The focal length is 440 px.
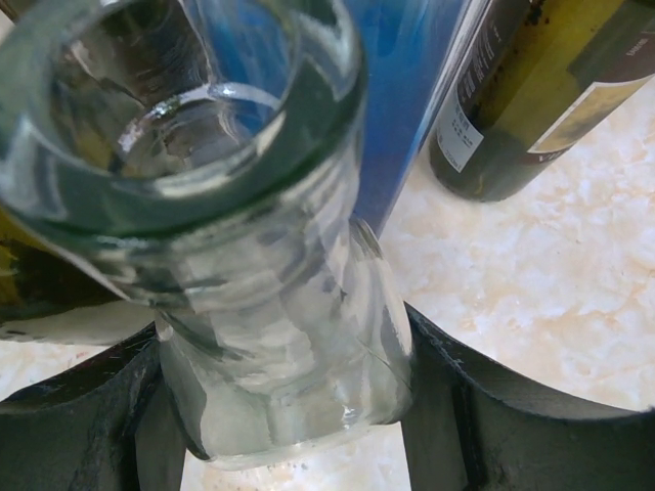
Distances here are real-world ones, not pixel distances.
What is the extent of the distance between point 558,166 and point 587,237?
5.5 cm

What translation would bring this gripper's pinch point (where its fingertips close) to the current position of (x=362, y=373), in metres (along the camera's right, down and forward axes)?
(0.017, 0.008, -0.048)

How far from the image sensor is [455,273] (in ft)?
0.98

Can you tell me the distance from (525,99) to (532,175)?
0.258 feet

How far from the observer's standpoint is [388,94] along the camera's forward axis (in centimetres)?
11.9

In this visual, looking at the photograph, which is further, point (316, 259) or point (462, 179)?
point (462, 179)

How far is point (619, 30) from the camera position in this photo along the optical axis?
0.15 m

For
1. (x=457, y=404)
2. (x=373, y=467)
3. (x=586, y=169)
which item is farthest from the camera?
(x=586, y=169)

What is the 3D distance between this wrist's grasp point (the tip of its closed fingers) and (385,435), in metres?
0.16

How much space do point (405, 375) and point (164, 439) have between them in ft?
0.19

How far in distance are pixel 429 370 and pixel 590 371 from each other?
236 millimetres

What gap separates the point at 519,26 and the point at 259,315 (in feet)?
0.55

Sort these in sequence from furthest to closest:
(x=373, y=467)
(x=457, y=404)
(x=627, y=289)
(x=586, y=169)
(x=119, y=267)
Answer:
(x=586, y=169)
(x=627, y=289)
(x=373, y=467)
(x=457, y=404)
(x=119, y=267)

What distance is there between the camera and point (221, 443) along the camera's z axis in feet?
0.31

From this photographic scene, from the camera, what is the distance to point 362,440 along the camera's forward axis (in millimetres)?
273

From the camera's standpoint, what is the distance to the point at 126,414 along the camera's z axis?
78mm

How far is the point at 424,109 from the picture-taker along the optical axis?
5.02 inches

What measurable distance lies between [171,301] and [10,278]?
0.05m

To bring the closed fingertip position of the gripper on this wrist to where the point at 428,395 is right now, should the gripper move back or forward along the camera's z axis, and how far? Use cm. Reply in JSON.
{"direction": "back", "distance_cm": 4.4}

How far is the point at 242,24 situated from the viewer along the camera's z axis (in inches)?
3.59

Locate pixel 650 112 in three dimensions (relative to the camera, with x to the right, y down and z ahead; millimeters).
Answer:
(238, -98, 332)

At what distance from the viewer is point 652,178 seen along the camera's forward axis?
318 millimetres

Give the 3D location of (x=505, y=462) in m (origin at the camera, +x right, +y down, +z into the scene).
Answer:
(0.026, 0.032, 0.066)

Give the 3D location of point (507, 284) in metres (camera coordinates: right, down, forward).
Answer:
(0.120, 0.026, 0.298)

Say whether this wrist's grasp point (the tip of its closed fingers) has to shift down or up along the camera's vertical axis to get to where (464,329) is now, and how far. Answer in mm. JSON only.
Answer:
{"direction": "down", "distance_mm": 34}

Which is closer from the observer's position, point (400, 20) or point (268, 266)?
point (268, 266)
